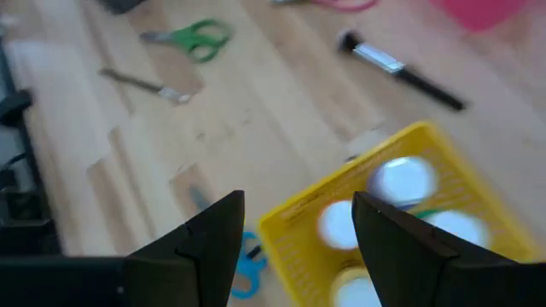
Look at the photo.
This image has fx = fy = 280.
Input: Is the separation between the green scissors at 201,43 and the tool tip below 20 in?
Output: Yes
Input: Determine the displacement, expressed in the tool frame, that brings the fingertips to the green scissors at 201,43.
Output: Left by 3.9 in, then up by 2.5 in, then forward by 10.5 in
